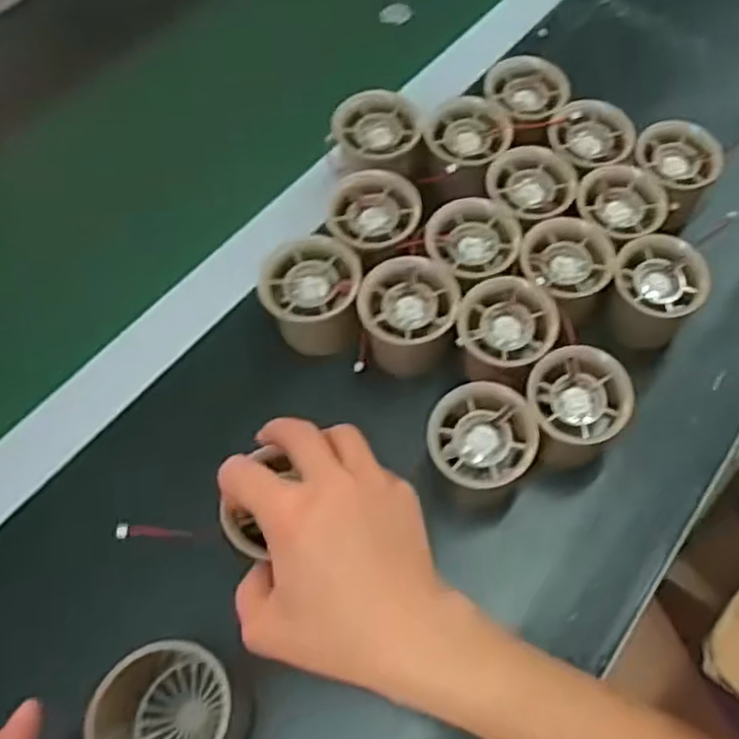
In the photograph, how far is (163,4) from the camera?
2.105 ft

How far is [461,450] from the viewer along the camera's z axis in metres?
0.40

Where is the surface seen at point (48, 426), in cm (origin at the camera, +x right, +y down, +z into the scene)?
(-17.6, 2.9, 47.4)

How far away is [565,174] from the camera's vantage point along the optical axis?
458mm

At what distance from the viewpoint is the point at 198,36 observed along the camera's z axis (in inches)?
25.87

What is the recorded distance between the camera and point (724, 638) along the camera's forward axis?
30.5 centimetres

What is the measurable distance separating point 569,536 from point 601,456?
0.173 ft

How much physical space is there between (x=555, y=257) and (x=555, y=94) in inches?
5.23

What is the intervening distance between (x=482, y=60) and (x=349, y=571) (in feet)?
1.39

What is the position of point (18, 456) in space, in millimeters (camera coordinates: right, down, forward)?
(-188, 46, 469)

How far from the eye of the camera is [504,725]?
318 millimetres

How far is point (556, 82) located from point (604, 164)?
80mm

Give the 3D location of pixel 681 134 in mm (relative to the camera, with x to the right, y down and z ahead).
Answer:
(210, -159, 461)

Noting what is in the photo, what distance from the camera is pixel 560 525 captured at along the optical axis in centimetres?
42.8

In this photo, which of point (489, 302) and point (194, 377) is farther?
point (194, 377)

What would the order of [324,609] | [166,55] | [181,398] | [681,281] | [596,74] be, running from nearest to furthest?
[324,609], [681,281], [181,398], [596,74], [166,55]

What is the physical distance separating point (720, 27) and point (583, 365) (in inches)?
14.85

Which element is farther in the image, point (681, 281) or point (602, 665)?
point (681, 281)

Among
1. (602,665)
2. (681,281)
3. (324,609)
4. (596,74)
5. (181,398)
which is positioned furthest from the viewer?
(596,74)

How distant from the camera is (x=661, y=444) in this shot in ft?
1.41

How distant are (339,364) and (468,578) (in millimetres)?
155

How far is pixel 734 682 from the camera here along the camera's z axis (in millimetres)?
302

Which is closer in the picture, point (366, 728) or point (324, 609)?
point (324, 609)
